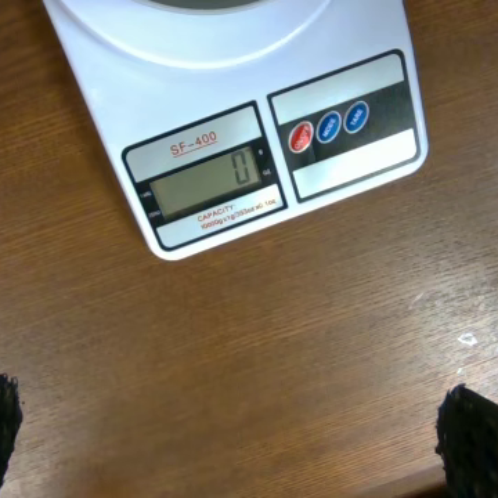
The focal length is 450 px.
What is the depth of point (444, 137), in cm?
24.7
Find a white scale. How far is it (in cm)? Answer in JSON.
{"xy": [253, 94], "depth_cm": 20.9}
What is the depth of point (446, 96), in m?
0.242
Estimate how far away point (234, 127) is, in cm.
21.3
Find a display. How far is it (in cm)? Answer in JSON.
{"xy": [223, 174], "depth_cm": 22.1}
